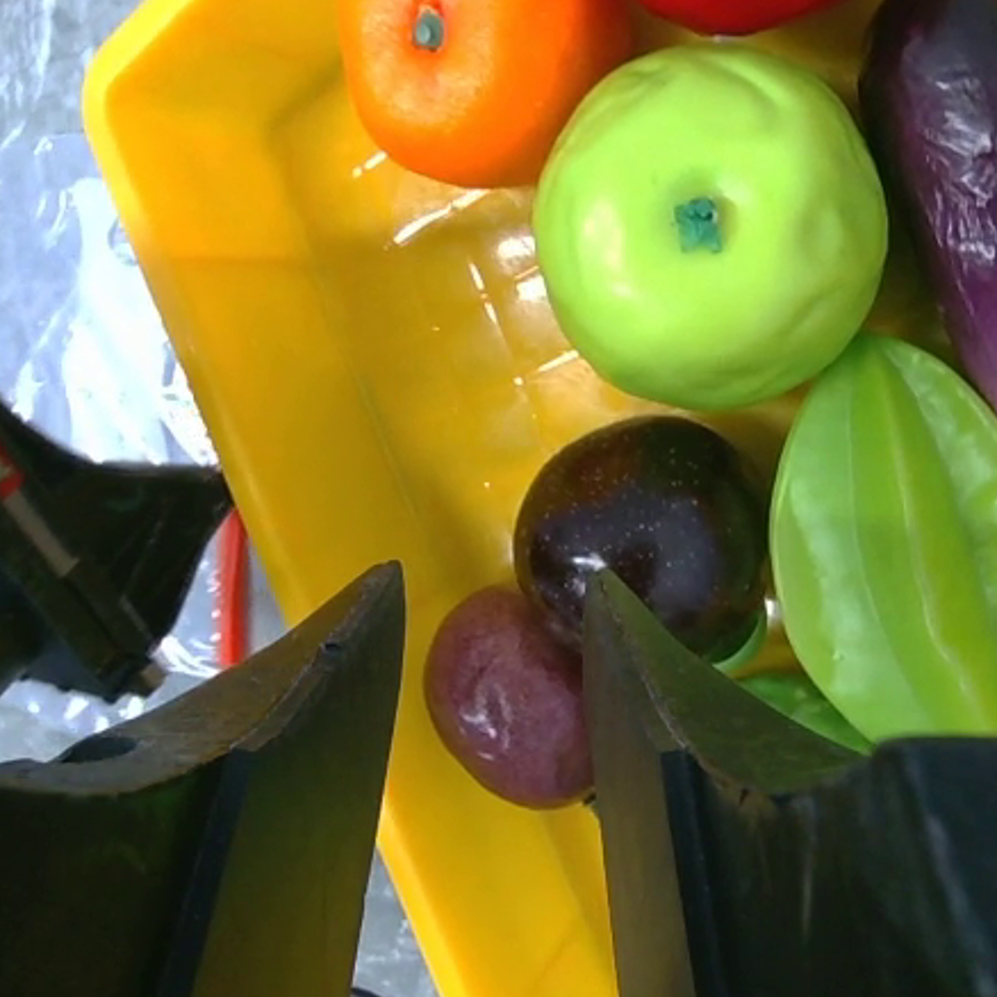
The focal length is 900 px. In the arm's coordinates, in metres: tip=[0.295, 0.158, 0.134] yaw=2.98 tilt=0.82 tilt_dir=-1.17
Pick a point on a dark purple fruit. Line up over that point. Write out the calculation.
Dark purple fruit: pixel (647, 499)
Where the gripper would land: (646, 505)
Offset right in the picture ~ 0.000 m
Offset up in the picture ~ 0.002 m
Picture right, in the arm's axes = (cos(yaw), sin(yaw)) = (cos(2.98), sin(2.98)) = (-0.987, 0.161)
Picture up, in the arm's axes = (-sin(yaw), cos(yaw)) = (-0.161, -0.987)
Move = offset right * picture right + offset up * picture up = 0.000 * (-0.987, 0.161) + 0.002 * (-0.161, -0.987) = (0.000, -0.002) m
New position = tip + move = (0.295, 0.158) + (0.000, -0.002) = (0.295, 0.156) m
Length of the move = sqrt(0.000**2 + (-0.002)**2) = 0.002 m
Lined up before moving (within 0.02 m)? 0.002 < 0.02, so yes
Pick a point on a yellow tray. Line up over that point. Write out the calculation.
Yellow tray: pixel (390, 381)
Where the gripper would land: (646, 505)
Offset right in the picture ~ -0.112 m
Offset up in the picture ~ 0.020 m
Picture right, in the arm's axes = (cos(yaw), sin(yaw)) = (cos(2.98), sin(2.98)) = (-0.987, 0.161)
Picture up, in the arm's axes = (-sin(yaw), cos(yaw)) = (-0.161, -0.987)
Move = offset right * picture right + offset up * picture up = -0.112 * (-0.987, 0.161) + 0.020 * (-0.161, -0.987) = (0.107, -0.038) m
New position = tip + move = (0.295, 0.158) + (0.107, -0.038) = (0.402, 0.120) m
Length of the move = sqrt(0.107**2 + (-0.038)**2) = 0.114 m
Lined up before moving (within 0.02 m)? 0.114 >= 0.02, so no
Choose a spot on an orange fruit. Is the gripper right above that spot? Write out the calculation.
Orange fruit: pixel (474, 37)
Where the gripper would land: (646, 505)
Offset right in the picture ~ -0.044 m
Offset up in the picture ~ 0.106 m
Picture right, in the arm's axes = (cos(yaw), sin(yaw)) = (cos(2.98), sin(2.98)) = (-0.987, 0.161)
Picture up, in the arm's axes = (-sin(yaw), cos(yaw)) = (-0.161, -0.987)
Move = offset right * picture right + offset up * picture up = -0.044 * (-0.987, 0.161) + 0.106 * (-0.161, -0.987) = (0.026, -0.112) m
New position = tip + move = (0.295, 0.158) + (0.026, -0.112) = (0.321, 0.046) m
Length of the move = sqrt(0.026**2 + (-0.112)**2) = 0.115 m
Lined up (within 0.02 m)? 0.115 >= 0.02, so no
